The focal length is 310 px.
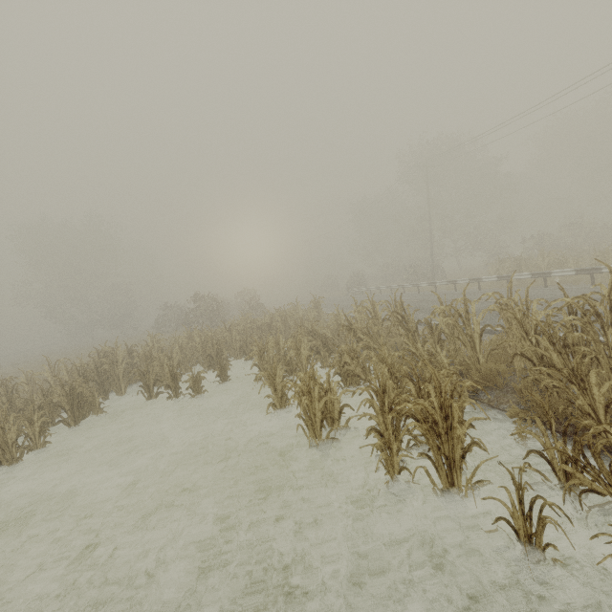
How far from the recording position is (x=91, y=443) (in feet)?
28.2

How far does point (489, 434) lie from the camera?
207 inches

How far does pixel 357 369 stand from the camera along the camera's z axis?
7.91 meters

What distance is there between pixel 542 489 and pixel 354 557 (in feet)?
8.90

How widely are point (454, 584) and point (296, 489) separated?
2665 mm

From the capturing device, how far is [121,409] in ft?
35.3

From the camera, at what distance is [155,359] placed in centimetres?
1177

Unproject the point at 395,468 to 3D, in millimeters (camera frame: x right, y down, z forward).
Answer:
(1242, 2251, 4250)

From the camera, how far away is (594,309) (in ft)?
13.3

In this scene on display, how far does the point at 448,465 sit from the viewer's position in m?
3.81

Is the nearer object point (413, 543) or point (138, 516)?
point (413, 543)

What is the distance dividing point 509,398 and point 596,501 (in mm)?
1907

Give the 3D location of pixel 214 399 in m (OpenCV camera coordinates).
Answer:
(-3.18, 3.25, 10.66)

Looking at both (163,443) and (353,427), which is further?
(163,443)

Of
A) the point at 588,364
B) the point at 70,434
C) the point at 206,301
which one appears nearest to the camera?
the point at 588,364

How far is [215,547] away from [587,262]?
81.1ft

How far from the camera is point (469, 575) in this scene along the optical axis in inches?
130

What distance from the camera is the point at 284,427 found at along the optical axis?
7500 millimetres

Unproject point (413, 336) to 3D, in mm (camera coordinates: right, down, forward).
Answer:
(2812, 788, 8000)

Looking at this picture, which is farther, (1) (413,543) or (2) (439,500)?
(2) (439,500)

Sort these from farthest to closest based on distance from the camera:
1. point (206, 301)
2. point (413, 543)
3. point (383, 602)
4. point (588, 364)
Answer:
point (206, 301)
point (588, 364)
point (413, 543)
point (383, 602)
